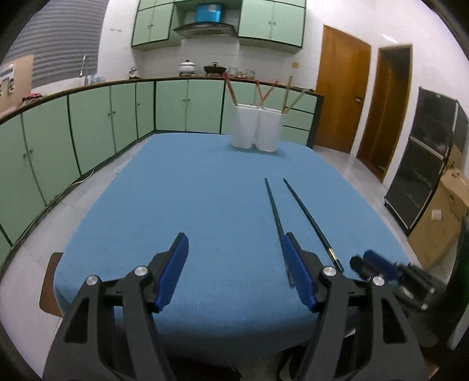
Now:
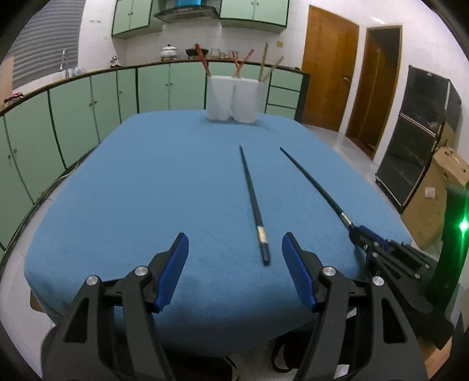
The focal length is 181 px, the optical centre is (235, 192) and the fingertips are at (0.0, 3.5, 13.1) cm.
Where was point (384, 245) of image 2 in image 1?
[391, 269]
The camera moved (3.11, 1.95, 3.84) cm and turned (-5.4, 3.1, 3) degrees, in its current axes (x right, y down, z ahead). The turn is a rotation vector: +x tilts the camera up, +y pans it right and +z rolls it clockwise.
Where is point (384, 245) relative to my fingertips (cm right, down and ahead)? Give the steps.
Same point in image 1: (391, 269)
Lens distortion: too large to triangulate
Depth by eye ≈ 14.0 cm
Right of the camera ≈ 16.1 cm
Down from the camera ≈ 5.7 cm
From the fingertips = (right, down, depth) - fingertips = (16.1, 5.7, 14.0) - (0.0, 3.5, 13.1) = (16.1, 2.2, 0.9) cm
Is that point where the fingertips would close? no
